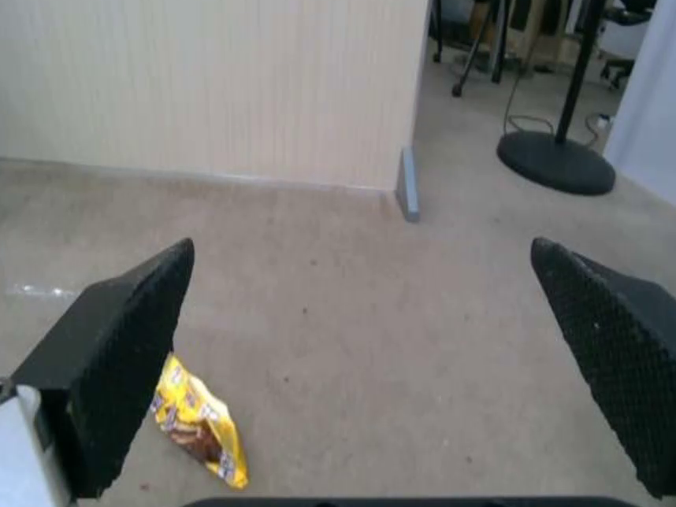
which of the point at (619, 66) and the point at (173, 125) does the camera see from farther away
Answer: the point at (619, 66)
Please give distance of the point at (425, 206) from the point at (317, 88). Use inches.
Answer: about 16 inches
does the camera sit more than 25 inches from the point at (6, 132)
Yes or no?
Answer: yes
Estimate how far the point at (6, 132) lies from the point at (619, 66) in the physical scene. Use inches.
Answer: about 148 inches
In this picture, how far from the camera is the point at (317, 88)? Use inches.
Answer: about 42 inches
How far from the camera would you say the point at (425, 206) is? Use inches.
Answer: about 45 inches
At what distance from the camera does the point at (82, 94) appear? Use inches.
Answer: about 41 inches
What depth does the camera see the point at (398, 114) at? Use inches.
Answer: about 43 inches
